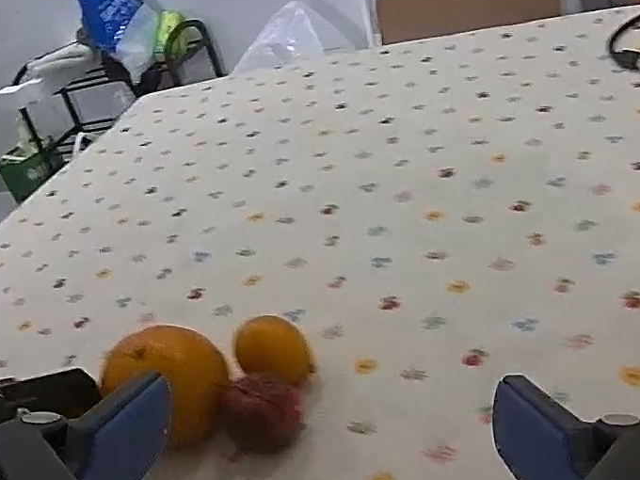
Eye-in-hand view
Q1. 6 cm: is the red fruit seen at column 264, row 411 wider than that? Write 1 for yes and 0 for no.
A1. 0

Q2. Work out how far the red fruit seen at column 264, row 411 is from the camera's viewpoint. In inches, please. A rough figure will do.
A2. About 8 in

